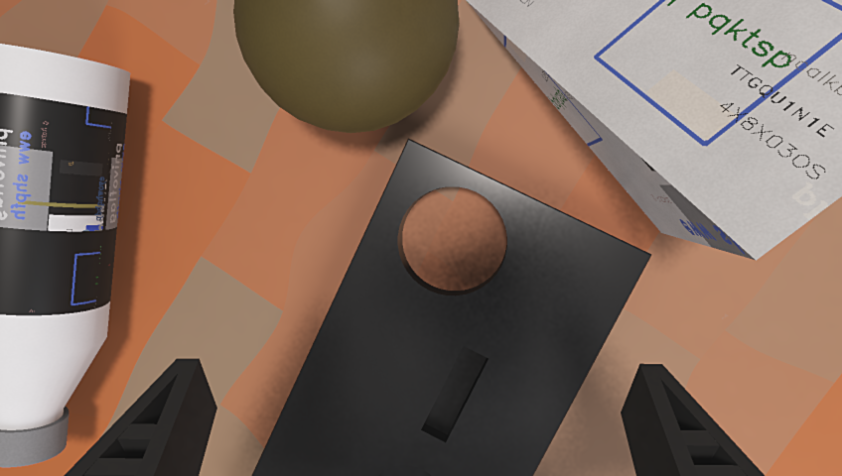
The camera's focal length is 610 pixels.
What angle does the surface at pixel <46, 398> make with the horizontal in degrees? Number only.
64
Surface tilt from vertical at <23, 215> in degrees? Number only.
59
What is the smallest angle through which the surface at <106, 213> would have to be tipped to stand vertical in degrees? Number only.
3
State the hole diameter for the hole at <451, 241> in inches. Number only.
1.6
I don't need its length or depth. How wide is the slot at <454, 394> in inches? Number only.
0.4
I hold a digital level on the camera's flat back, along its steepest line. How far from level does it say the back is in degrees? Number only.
9
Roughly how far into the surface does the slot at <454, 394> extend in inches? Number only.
0.3
